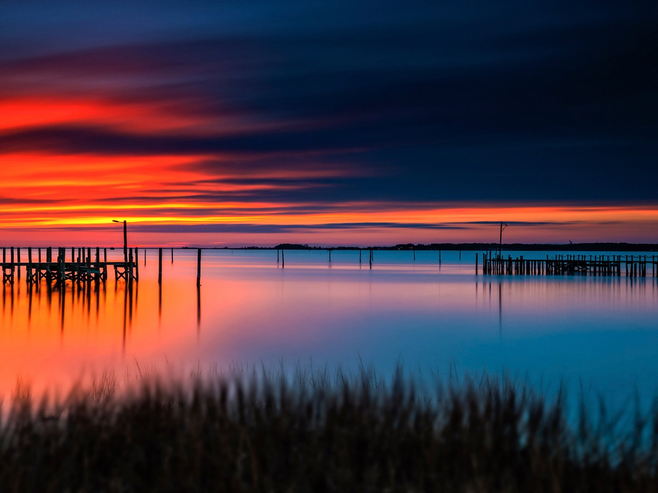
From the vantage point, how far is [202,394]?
8.97 metres

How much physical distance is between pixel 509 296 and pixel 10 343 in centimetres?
2841

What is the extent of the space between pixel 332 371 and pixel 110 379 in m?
5.57

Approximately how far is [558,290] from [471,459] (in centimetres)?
4050

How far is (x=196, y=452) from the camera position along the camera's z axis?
6.40 meters

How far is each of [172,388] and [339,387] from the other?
2.84 metres

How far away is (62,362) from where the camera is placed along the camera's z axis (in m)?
17.6

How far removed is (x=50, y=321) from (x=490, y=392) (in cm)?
2024

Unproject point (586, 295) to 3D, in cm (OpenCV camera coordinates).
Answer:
(1437, 274, 4124)

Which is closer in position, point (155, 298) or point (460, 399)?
point (460, 399)

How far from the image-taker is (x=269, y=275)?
215 feet

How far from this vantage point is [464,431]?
7.71 meters

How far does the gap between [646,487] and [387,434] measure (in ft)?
7.77

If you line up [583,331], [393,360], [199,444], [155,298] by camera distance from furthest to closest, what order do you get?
[155,298] > [583,331] > [393,360] > [199,444]

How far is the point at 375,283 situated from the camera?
175 feet

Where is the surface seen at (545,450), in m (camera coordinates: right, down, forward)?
(2.17, 2.06, 7.35)

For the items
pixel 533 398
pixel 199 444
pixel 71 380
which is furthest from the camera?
pixel 71 380

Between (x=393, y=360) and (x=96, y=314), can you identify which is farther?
(x=96, y=314)

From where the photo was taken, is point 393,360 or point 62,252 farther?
point 62,252

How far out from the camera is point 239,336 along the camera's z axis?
23.2 m

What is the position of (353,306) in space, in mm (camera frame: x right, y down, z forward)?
(1157, 2899, 34563)

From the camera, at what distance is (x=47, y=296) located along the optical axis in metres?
35.2

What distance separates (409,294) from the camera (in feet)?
141
